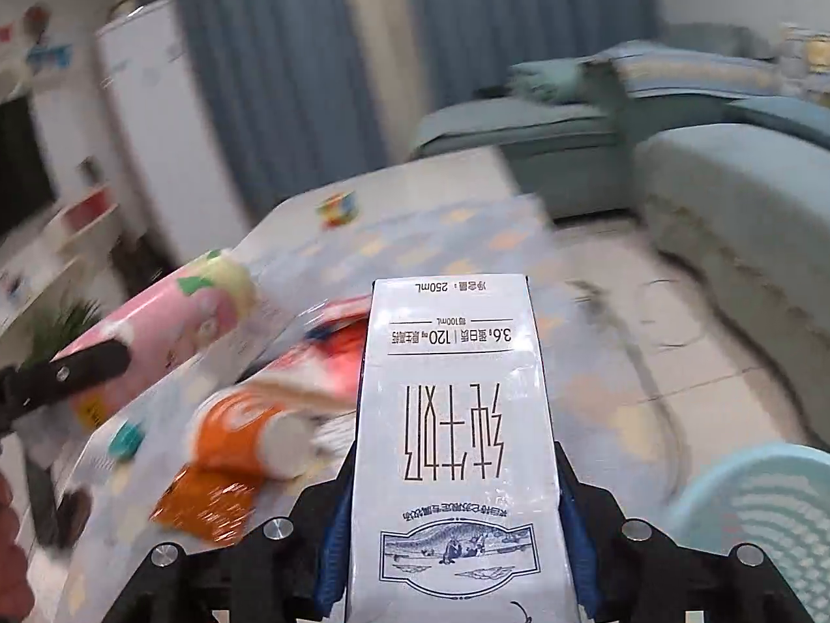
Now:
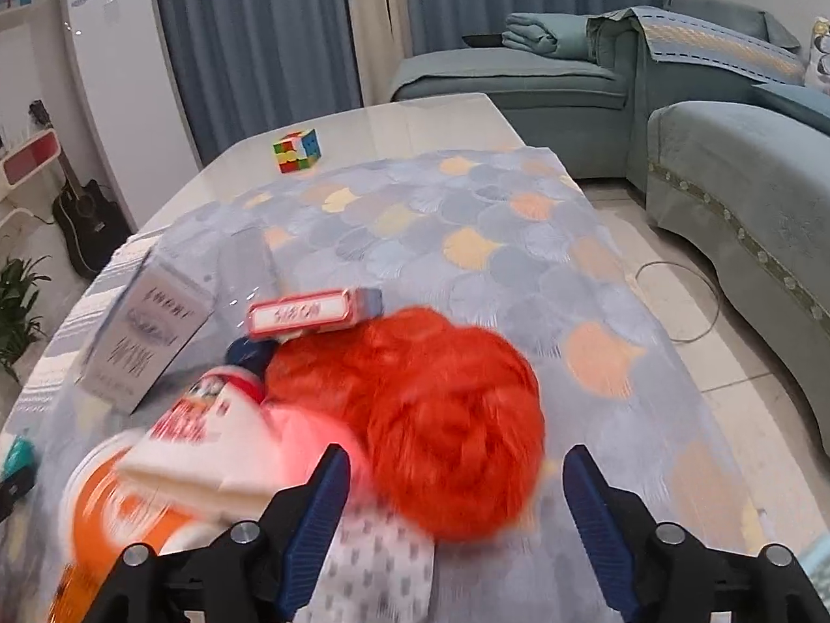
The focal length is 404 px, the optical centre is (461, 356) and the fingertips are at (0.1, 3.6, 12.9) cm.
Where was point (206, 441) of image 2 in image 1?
[301, 370]
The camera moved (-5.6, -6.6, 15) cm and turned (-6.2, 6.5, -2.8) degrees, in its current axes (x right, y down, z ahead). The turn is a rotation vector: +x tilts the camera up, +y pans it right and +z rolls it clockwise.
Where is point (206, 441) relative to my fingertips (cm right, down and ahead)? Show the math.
In image 1: (301, 370)
Lens distortion: too large to triangulate
Depth by eye ≈ 14.6 cm
Right of the camera ≈ -11.0 cm
Down from the camera ≈ 3.7 cm
From the fingertips = (right, down, depth) - fingertips = (-11.0, 3.7, 14.6) - (0.1, 3.6, 12.9) = (-11.1, 0.1, 1.7) cm
Is that point where the fingertips would close? no
